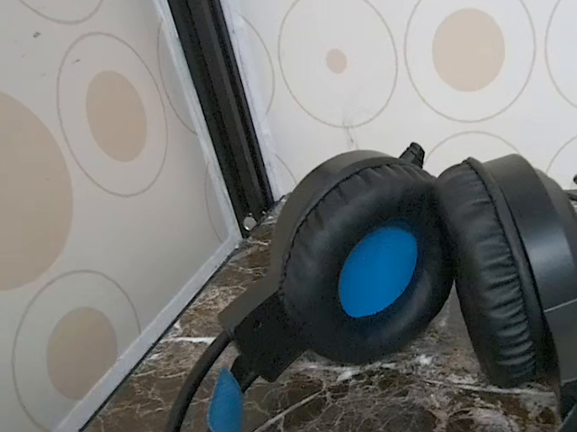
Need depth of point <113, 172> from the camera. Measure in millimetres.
Close to 450 mm.
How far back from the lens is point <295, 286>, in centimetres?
27.0 cm from the camera.
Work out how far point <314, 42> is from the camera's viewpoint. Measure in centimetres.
Approximately 49.9 cm.
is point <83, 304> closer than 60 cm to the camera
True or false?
true
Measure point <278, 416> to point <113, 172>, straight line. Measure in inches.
Approximately 9.1 in.
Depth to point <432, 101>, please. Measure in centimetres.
About 47.7 cm.
